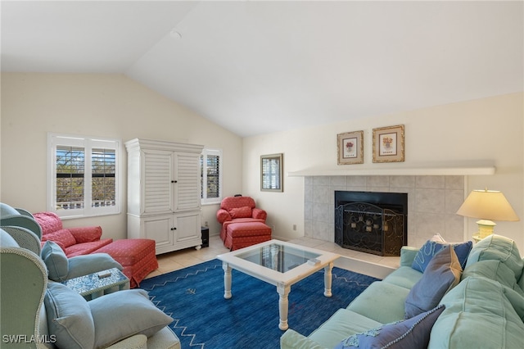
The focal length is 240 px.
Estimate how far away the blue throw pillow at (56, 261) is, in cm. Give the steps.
Edge pixels: (47, 240), (63, 281)
Actual size ≈ 34.7 cm
Apparent size = sqrt((63 - 47)^2 + (281 - 240)^2) = 44 px
Depth = focal length * actual size / apparent size = 240 * 34.7 / 44 = 189.3 cm
